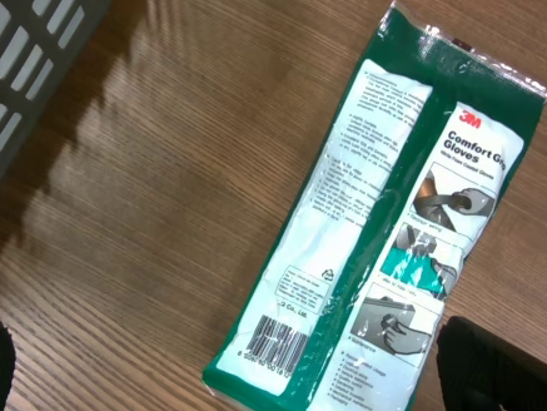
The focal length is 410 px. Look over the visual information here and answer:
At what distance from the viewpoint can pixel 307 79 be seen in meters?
0.301

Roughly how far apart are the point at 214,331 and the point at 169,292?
0.041 metres

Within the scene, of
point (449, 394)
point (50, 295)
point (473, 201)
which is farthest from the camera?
point (473, 201)

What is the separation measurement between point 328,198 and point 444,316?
0.122 m

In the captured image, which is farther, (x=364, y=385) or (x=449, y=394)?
(x=364, y=385)

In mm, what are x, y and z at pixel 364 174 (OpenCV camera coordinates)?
(62, -21, 288)

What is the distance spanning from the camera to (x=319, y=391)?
27.6 centimetres

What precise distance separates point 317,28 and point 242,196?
13.7cm

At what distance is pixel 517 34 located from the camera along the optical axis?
32.8 centimetres

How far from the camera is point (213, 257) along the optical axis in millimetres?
284

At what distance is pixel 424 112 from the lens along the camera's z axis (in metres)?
0.296

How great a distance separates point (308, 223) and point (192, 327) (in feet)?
0.354

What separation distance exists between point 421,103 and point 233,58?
13.7 cm

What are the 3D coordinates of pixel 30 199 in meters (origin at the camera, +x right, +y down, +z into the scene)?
(-0.170, -0.004, 0.266)

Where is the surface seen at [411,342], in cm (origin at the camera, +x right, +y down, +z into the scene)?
(9.1, 9.2, 28.6)

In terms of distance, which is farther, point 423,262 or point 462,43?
point 462,43

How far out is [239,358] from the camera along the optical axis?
266 millimetres

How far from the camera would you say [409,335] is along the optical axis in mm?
286

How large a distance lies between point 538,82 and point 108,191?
0.331 m

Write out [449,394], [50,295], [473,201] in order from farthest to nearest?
[473,201]
[50,295]
[449,394]

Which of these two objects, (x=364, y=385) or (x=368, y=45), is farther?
(x=368, y=45)

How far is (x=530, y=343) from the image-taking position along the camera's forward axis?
316 millimetres

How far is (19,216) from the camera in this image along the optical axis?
0.264 m
